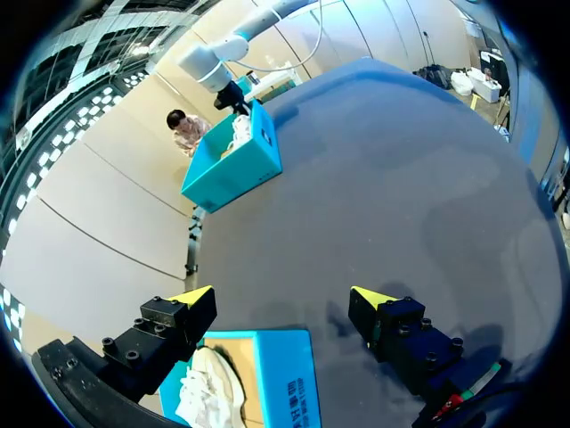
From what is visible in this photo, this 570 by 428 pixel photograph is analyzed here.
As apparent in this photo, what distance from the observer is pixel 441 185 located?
0.268 m

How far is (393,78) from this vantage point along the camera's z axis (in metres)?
0.487

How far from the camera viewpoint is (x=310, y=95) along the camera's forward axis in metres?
0.705

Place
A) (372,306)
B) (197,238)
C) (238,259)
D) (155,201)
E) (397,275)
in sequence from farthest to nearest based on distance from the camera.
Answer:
1. (197,238)
2. (155,201)
3. (238,259)
4. (397,275)
5. (372,306)

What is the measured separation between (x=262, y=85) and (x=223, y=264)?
5.570ft

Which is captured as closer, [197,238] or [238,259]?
[238,259]

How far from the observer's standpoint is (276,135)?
0.657m

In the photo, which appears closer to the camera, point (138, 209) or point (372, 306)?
point (372, 306)

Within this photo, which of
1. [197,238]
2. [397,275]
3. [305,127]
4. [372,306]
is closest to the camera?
[372,306]

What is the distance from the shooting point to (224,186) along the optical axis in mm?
542

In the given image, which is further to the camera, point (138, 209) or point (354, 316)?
point (138, 209)

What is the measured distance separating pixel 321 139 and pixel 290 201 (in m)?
0.219

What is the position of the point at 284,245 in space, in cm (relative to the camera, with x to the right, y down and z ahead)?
(0.3, 5.9, 40.4)

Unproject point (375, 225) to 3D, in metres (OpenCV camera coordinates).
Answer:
(0.169, 0.012, 0.316)

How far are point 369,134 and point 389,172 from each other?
0.482ft

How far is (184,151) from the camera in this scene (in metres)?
1.807

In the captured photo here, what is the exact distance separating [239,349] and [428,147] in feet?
2.008

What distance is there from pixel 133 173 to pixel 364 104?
7.097ft

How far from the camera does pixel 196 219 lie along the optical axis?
7.482 feet

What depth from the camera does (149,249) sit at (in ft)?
4.732

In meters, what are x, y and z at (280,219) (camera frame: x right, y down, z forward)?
(-0.005, 0.003, 0.446)

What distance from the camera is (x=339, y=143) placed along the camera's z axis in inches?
18.30

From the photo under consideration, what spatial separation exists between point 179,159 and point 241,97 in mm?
2226
